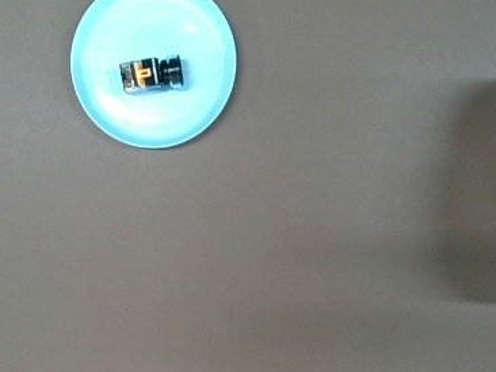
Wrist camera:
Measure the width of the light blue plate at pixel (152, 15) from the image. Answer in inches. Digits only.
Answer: 7.3
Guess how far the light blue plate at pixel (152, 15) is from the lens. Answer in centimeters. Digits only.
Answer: 58.4
